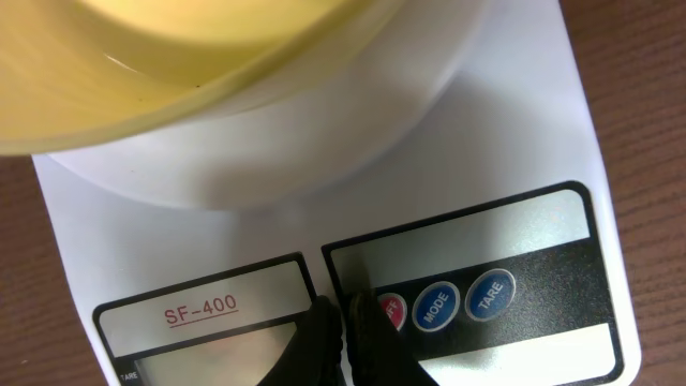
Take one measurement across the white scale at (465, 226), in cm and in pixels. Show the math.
True size ≈ 14.9 cm
Opposite edges: (83, 326), (606, 180)
Size in the image = √((606 - 83)² + (326 - 180)²) = 543 px
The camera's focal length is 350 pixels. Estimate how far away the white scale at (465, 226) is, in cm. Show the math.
Distance = focal length · true size / size in the image = 350 · 14.9 / 543 = 9.6 cm
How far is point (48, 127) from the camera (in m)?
0.070
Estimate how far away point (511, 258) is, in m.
0.088
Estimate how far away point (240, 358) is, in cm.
10.0
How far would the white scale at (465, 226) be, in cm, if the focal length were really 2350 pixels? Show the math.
Distance = focal length · true size / size in the image = 2350 · 14.9 / 543 = 64.5 cm
